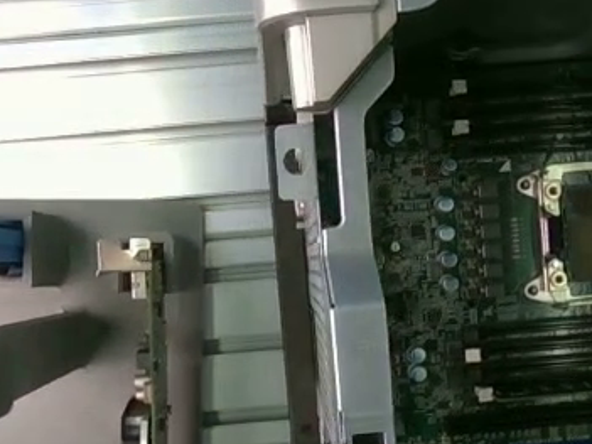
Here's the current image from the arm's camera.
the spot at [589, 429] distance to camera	0.345 m.
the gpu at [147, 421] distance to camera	0.286 m.
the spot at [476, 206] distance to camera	0.351 m.
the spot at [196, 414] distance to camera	0.359 m.
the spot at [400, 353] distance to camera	0.347 m.
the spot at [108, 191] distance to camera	0.369 m.
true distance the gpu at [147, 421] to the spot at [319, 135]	0.152 m.
